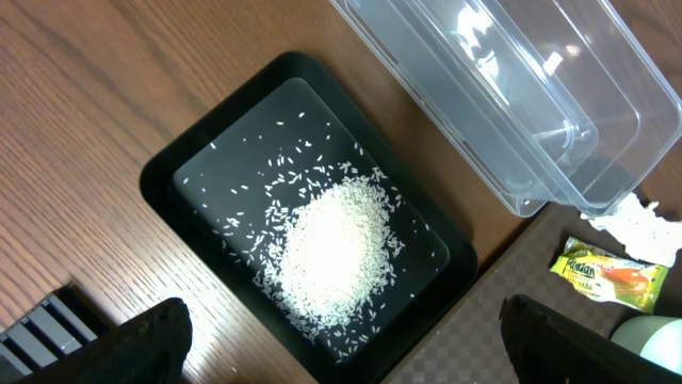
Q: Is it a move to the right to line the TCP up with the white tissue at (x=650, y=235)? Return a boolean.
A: true
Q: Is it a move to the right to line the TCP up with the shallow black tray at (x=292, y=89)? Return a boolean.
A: false
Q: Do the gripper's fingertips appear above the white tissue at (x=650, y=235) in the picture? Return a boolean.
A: false
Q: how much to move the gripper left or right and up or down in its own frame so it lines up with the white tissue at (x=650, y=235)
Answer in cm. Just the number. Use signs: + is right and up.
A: 34.4, -13.9
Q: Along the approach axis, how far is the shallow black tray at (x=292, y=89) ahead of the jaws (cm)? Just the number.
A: 27.6
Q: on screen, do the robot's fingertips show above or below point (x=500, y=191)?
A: below
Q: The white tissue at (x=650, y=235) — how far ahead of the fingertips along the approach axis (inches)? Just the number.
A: 10.0
